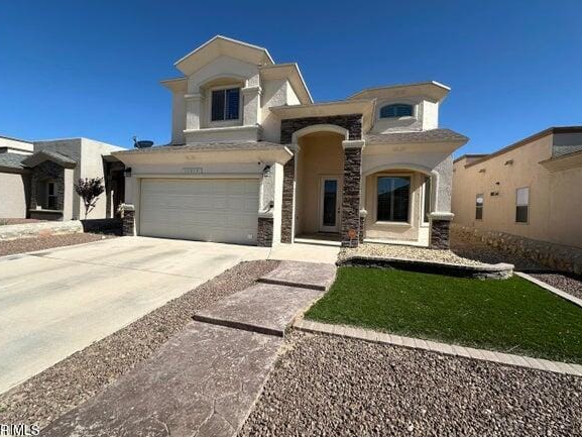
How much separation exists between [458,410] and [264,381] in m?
1.80

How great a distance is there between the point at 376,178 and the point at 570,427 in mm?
10414

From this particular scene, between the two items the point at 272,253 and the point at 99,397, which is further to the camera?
the point at 272,253

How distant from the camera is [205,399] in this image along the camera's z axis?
8.07 feet

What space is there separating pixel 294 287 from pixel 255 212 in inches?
187

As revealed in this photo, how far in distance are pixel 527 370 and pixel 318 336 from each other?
7.84 ft

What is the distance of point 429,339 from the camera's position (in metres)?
3.72

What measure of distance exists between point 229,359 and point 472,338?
10.9ft

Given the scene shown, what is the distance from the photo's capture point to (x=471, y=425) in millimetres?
2372

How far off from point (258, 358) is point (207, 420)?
940mm

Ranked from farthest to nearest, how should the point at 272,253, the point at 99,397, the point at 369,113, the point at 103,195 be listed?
the point at 103,195
the point at 369,113
the point at 272,253
the point at 99,397

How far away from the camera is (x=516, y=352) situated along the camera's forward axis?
3543 mm

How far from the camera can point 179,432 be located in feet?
6.90

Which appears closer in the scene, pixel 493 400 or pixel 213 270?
pixel 493 400

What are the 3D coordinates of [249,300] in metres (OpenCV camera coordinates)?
(-0.75, 1.43, 4.71)

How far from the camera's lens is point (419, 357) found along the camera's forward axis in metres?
3.33

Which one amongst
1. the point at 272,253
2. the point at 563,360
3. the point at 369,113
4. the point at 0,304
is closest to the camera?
the point at 563,360

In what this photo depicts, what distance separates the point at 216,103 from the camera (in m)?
11.8

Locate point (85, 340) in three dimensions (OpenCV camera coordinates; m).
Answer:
(-2.71, 1.59, 3.42)

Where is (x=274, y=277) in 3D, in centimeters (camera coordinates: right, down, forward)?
(-38, 132, 608)

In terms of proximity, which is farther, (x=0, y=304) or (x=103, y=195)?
(x=103, y=195)

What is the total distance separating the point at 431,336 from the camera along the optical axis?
3.81 meters

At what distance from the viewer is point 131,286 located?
5.42 metres
